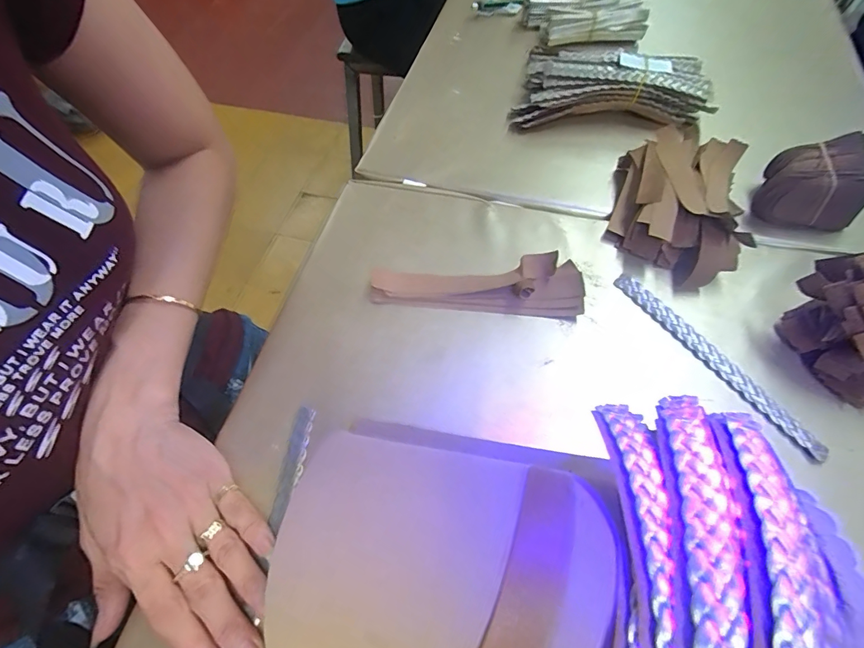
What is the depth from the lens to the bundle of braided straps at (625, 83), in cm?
42.6
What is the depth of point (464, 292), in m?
0.315
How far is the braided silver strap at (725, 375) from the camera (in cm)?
29.3
